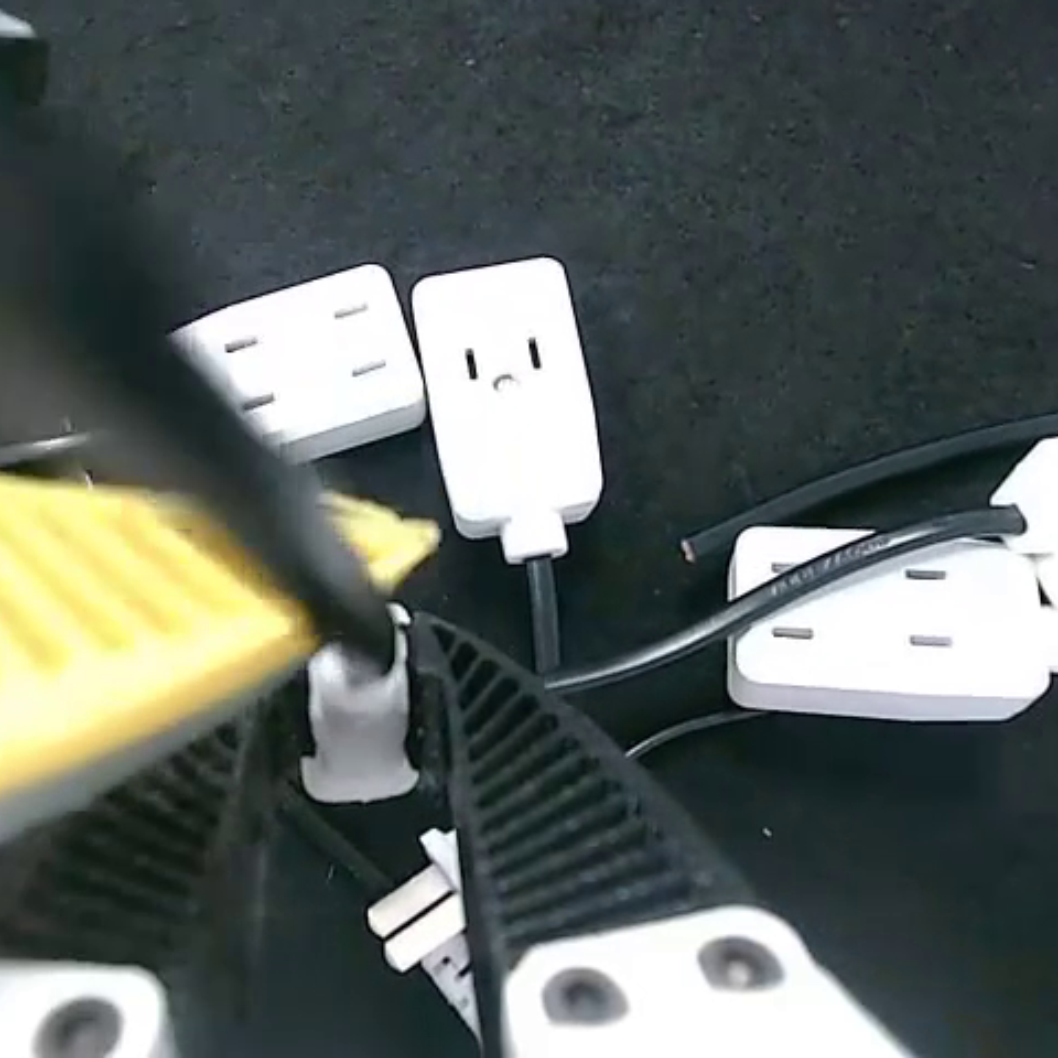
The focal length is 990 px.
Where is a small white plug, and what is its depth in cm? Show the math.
Position in the image: (358, 710)
Edges: (309, 709), (408, 702)
Span in the image = √((408 - 309)² + (709 - 702)²) = 99 px
True span ≈ 1.2 cm
Depth = focal length × true span / span in the image = 990 × 1.2 / 99 = 12.0 cm
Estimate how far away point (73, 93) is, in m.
0.214
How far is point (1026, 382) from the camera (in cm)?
19.5
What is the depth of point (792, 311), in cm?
20.0
